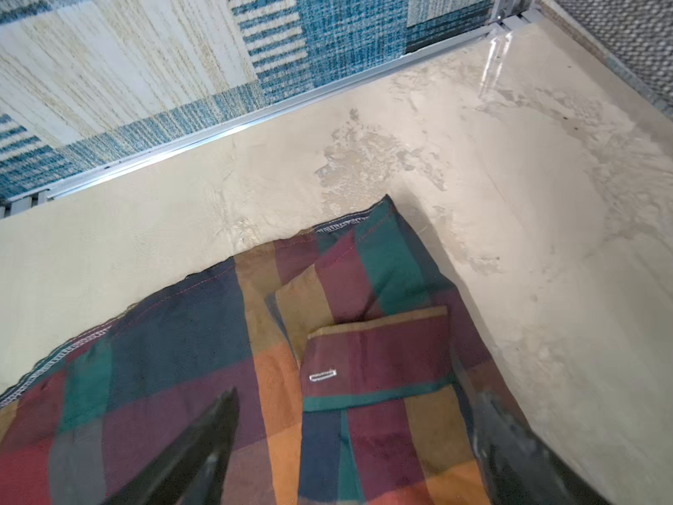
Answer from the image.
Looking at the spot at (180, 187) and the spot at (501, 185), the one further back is the spot at (180, 187).
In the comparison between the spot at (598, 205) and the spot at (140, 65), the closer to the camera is the spot at (598, 205).
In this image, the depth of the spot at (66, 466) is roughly 20.4 centimeters.
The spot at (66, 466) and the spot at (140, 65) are 34.3 centimeters apart.
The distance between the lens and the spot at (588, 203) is 22.8 centimeters.
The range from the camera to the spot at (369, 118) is 30.1 centimeters.
